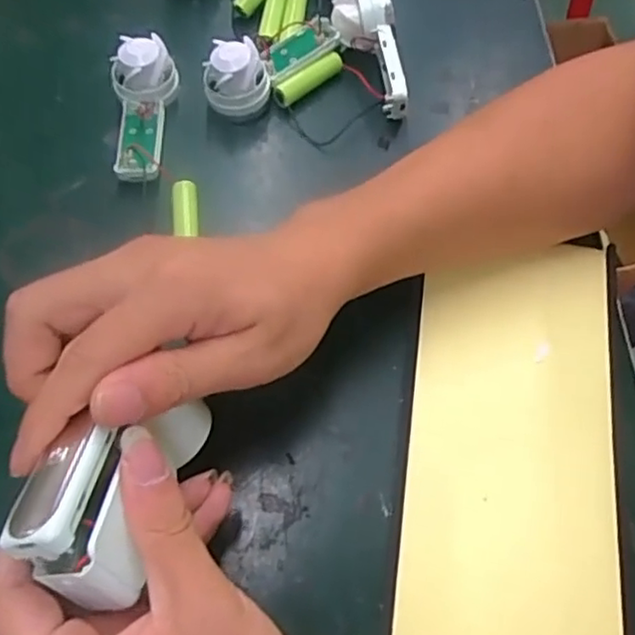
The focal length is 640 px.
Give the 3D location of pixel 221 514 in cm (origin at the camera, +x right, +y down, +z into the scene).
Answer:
(-3.8, 7.9, 25.6)

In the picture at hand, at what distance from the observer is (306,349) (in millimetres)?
267

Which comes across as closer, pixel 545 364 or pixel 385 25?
pixel 545 364

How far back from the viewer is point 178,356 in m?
0.236

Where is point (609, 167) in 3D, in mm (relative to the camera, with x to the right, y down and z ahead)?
(151, -77, 330)

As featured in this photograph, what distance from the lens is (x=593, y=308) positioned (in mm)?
353

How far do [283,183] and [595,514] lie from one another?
248 mm

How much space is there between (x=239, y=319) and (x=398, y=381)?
120 millimetres

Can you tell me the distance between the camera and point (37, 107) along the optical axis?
1.346ft

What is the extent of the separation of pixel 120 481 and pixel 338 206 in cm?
15.8

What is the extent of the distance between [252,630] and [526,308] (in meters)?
0.222

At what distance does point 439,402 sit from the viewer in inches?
13.06

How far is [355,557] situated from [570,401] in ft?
0.448

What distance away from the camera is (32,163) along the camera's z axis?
15.37 inches

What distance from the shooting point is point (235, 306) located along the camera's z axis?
0.788ft

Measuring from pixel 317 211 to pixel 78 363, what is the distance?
0.436 ft

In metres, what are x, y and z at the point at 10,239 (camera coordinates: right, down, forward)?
(-0.175, -0.044, 0.363)

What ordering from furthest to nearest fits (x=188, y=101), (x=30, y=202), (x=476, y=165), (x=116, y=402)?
(x=188, y=101), (x=30, y=202), (x=476, y=165), (x=116, y=402)

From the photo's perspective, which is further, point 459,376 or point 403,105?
point 403,105

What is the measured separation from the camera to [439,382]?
335 mm

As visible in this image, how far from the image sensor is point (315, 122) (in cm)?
40.5

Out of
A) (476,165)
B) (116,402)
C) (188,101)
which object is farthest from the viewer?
(188,101)

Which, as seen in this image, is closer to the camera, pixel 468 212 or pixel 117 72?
pixel 468 212
